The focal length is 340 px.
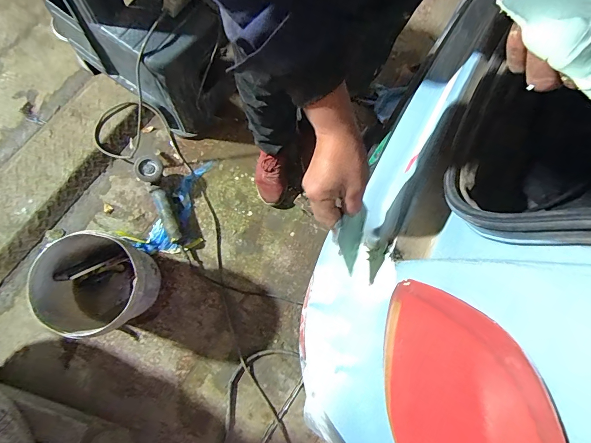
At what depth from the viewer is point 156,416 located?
1.019 metres

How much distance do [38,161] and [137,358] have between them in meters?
0.714

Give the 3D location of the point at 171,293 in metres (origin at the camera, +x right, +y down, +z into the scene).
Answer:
(-0.400, 0.232, 1.076)

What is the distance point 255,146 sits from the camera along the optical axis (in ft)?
3.934

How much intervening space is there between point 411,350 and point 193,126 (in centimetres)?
103.2

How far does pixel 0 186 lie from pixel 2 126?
8.97 inches

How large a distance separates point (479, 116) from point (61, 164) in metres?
1.207

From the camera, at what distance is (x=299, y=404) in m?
1.037

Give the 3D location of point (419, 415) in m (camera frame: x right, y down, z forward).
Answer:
(0.113, 0.177, 0.305)

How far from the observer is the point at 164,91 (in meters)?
0.986

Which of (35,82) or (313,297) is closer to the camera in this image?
(313,297)

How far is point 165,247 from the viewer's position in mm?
1100

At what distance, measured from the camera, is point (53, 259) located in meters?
0.879

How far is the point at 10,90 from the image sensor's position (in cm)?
115.7

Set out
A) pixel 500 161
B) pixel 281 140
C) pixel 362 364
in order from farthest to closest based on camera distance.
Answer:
pixel 281 140 > pixel 500 161 > pixel 362 364

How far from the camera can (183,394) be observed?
102.3 centimetres

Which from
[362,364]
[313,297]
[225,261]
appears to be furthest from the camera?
[225,261]

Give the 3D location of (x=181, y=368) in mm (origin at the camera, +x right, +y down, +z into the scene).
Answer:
(-352, 454, 1033)

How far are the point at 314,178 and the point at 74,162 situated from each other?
1.029m

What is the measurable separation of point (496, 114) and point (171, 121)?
97.9 centimetres

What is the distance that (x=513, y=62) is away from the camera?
0.824 feet

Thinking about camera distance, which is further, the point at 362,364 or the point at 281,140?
the point at 281,140
